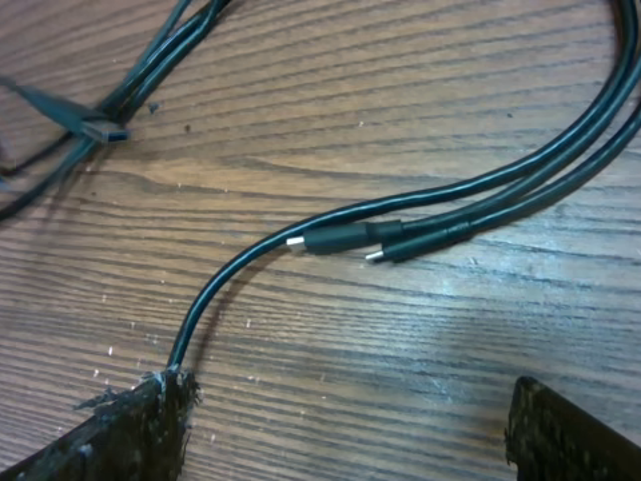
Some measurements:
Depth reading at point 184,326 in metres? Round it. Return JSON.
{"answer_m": 0.17}
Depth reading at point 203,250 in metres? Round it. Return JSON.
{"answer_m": 0.18}
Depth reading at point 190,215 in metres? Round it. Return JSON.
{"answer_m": 0.19}
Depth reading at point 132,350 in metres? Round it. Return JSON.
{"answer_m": 0.18}
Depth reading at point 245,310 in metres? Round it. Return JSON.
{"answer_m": 0.17}
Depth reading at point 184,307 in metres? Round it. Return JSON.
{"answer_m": 0.18}
